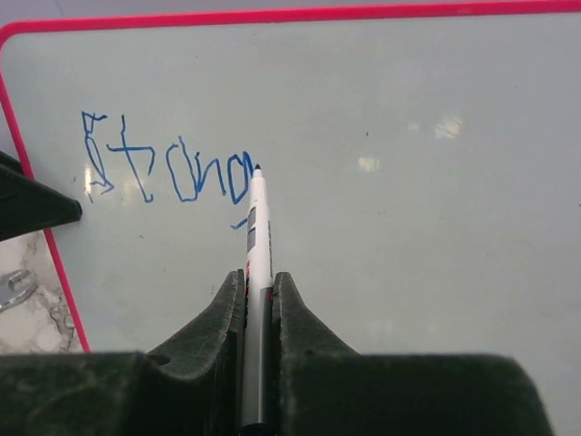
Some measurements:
Q: Depth-wise, point [363, 386] or the white marker at [257, 238]: which comes first?
A: Point [363, 386]
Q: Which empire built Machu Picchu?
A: The Inca Empire
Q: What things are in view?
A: A white marker held in a black gripper, a whiteboard with a red edge and blue writing, and a metal object at the left edge.
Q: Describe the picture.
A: A black gripper holds a white marker against a red-edged whiteboard where blue handwritten letters have been drawn.
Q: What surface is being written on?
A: A whiteboard
